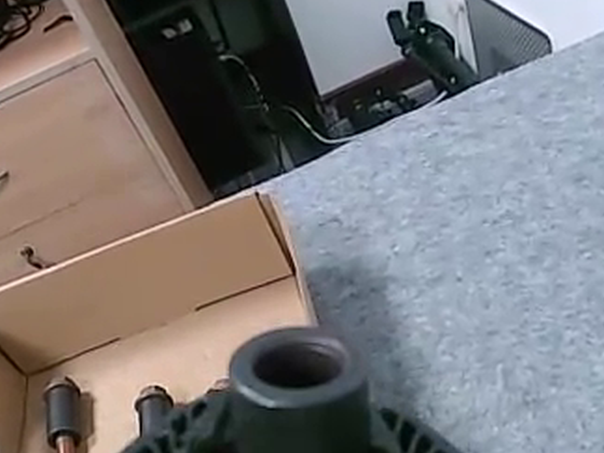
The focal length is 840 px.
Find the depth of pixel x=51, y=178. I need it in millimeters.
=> It's 1357 mm away.
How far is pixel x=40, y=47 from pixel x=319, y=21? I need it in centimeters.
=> 57.9 cm
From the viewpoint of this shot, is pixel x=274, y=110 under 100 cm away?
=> No.
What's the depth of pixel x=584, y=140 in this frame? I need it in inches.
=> The depth is 19.9 in.
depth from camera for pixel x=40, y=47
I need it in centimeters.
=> The depth is 133.6 cm.
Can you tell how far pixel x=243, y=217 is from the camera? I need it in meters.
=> It's roughly 0.486 m from the lens.
